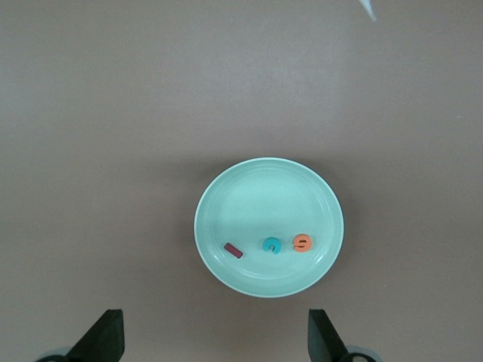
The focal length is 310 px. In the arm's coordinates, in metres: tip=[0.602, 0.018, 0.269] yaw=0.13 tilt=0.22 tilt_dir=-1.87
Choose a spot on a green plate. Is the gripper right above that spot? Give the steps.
Green plate: at (263, 198)
Where the gripper would land: (247, 186)
Error right in the image ≈ 0.022 m
Error up in the image ≈ -0.016 m
Image right, in the arm's axes = (cos(yaw), sin(yaw)) = (cos(0.13), sin(0.13)) = (0.992, 0.130)
Image up, in the arm's axes = (-sin(yaw), cos(yaw)) = (-0.130, 0.992)
Move = error right * image right + error up * image up = 0.022 * (0.992, 0.130) + (-0.016) * (-0.130, 0.992) = (0.024, -0.013) m
Goal = tip + move = (0.602, 0.018) + (0.024, -0.013) = (0.626, 0.005) m
Length of the move = sqrt(0.024^2 + (-0.013)^2) = 0.027 m
Lined up (within 0.02 m)? 0.027 >= 0.02, so no
